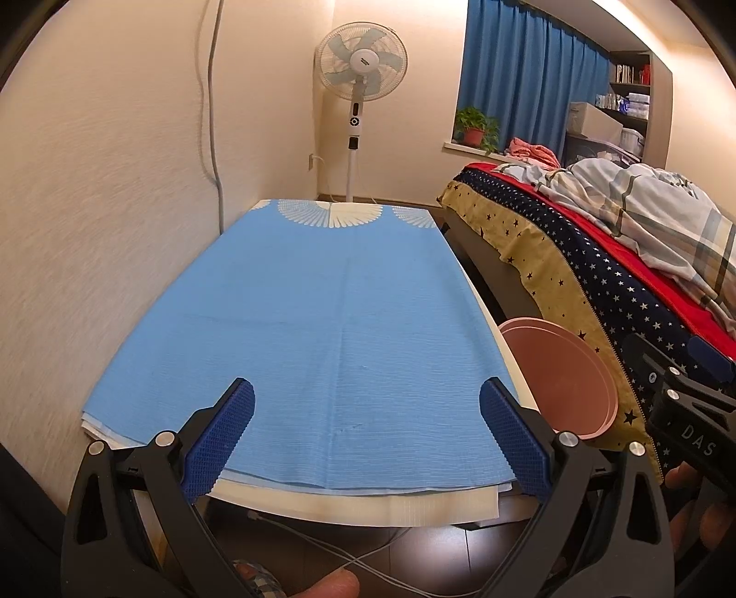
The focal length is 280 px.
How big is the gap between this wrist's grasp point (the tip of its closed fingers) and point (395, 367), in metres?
0.172

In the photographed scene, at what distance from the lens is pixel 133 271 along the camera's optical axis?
0.880ft

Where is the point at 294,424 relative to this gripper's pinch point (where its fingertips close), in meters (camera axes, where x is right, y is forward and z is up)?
(-0.065, 0.097, -0.074)

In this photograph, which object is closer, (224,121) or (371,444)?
(371,444)

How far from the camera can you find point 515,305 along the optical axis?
69.4 centimetres

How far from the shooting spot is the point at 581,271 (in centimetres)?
43.9

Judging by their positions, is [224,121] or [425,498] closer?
[425,498]

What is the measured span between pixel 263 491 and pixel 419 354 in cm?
21.8

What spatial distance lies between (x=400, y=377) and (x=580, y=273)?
43.9 centimetres

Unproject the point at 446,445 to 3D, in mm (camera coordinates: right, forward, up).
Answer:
(69, 223, -128)

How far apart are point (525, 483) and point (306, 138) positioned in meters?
1.394

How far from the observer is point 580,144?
67.48 inches

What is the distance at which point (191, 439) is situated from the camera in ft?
0.210

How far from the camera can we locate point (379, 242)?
1.836 feet

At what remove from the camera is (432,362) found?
12.10 inches

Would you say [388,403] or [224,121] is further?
[224,121]

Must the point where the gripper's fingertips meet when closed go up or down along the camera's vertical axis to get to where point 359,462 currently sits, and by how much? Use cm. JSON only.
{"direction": "down", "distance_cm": 9.7}

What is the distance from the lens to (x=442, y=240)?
0.568m

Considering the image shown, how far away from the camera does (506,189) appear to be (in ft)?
2.559

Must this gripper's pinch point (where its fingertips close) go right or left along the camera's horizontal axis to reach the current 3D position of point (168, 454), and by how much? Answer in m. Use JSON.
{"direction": "left", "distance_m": 0.054}

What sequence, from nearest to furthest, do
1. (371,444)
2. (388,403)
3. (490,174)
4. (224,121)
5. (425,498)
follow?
(425,498), (371,444), (388,403), (224,121), (490,174)

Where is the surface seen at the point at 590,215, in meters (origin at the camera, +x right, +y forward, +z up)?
(0.532, 0.502, 0.203)

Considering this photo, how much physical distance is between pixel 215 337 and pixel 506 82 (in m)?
2.713

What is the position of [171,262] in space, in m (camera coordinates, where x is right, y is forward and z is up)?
(-0.302, 0.358, 0.058)

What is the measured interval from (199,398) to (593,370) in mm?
587

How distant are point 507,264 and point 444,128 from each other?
3.872 ft

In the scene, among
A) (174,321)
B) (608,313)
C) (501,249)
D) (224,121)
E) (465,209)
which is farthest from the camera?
(465,209)
